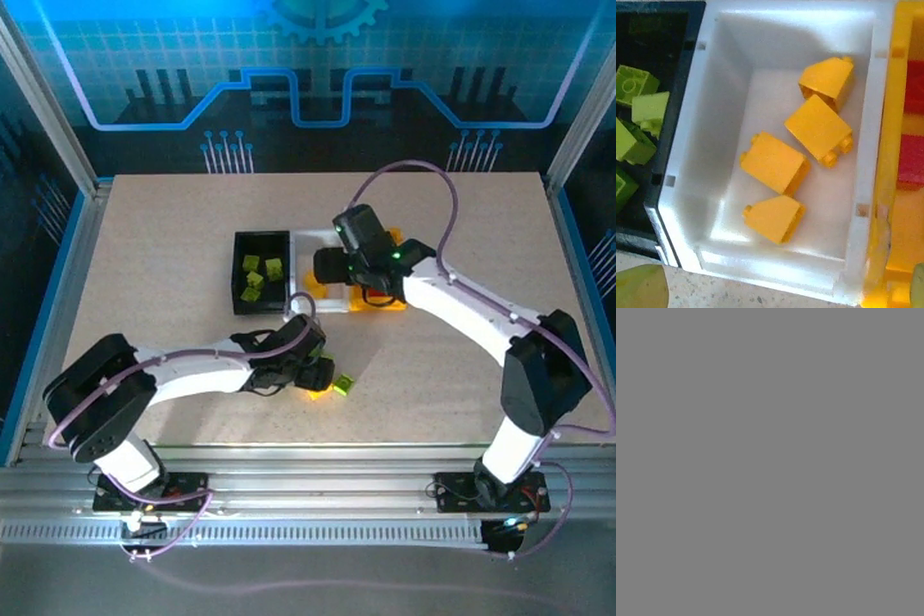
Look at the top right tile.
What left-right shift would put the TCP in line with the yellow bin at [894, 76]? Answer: Roughly 5.9 centimeters right.
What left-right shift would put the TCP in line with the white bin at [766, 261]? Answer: Roughly 1.3 centimeters left.
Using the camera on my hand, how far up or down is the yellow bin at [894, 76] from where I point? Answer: Moving 3.0 centimeters up aligns it.
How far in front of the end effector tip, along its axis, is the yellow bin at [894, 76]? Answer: About 11.7 centimeters.
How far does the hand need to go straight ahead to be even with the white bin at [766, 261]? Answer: 9.2 centimeters from the fingertips.
